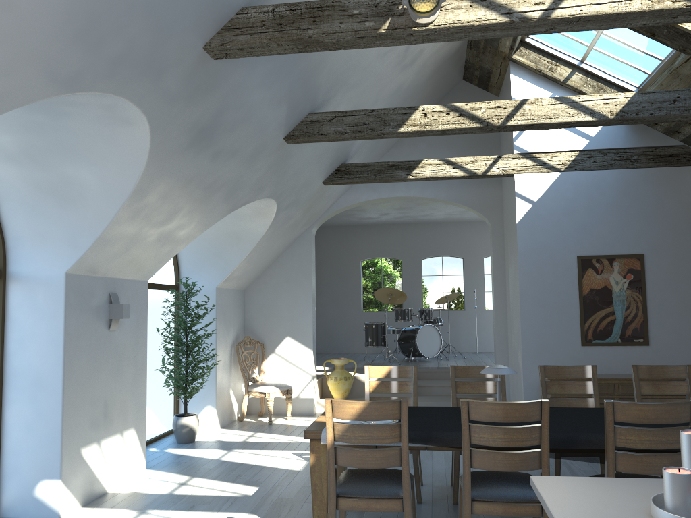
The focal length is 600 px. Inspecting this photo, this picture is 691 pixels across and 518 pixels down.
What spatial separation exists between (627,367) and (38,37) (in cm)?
657

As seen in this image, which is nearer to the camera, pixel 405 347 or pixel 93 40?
pixel 93 40

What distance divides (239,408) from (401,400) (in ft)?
18.6

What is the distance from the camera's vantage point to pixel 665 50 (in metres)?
5.97

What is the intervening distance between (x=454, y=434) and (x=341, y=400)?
81 cm

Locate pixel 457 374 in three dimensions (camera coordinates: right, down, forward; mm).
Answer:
(964, 999, 5165)

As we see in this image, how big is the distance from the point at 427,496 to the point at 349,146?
13.5ft

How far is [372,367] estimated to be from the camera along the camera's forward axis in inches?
208

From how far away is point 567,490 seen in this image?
2030 millimetres

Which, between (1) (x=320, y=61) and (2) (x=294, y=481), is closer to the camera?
(1) (x=320, y=61)

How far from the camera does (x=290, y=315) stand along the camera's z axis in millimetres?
8730

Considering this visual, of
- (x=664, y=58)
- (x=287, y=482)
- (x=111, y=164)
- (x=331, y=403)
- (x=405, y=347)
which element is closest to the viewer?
(x=331, y=403)

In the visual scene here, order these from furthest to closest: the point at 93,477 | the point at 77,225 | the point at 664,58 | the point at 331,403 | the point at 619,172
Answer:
the point at 619,172
the point at 664,58
the point at 93,477
the point at 77,225
the point at 331,403

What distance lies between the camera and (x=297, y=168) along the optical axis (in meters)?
6.47

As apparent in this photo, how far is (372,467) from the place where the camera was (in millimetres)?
3303

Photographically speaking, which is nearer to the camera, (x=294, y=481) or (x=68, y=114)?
(x=68, y=114)

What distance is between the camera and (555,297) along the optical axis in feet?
22.9

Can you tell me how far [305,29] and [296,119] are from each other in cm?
193

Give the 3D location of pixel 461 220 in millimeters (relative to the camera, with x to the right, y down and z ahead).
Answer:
(2598, -866, 13355)

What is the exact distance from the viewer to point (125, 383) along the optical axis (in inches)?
212

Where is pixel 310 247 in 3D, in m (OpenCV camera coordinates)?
(-0.52, -0.17, 8.76)

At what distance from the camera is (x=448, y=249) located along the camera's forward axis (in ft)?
44.6

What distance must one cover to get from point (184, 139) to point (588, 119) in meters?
3.40
